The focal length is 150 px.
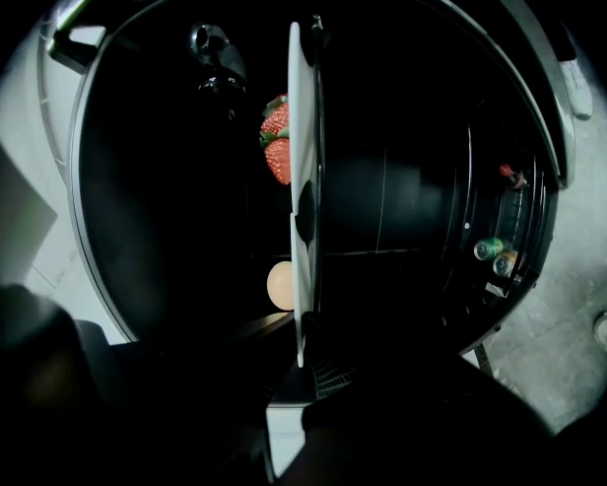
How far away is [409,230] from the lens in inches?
14.48

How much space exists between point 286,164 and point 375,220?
322mm

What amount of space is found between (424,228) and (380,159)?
0.237m

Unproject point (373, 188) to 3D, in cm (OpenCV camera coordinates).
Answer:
(17.5, -13.5, 33.7)

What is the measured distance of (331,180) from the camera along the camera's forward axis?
0.337 metres

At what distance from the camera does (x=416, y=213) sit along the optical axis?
1.153ft

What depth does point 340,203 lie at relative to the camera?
0.352m

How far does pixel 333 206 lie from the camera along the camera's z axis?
0.354 meters

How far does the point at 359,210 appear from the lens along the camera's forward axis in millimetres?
355

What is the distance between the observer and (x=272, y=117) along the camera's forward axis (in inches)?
4.07

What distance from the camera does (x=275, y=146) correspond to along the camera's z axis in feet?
0.354

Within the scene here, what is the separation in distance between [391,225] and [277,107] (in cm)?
37.7

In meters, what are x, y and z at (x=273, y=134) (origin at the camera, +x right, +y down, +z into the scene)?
(-0.026, -0.092, 0.109)

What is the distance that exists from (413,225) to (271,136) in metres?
0.425

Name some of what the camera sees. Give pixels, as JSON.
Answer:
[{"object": "pale round bun", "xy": [281, 284]}]
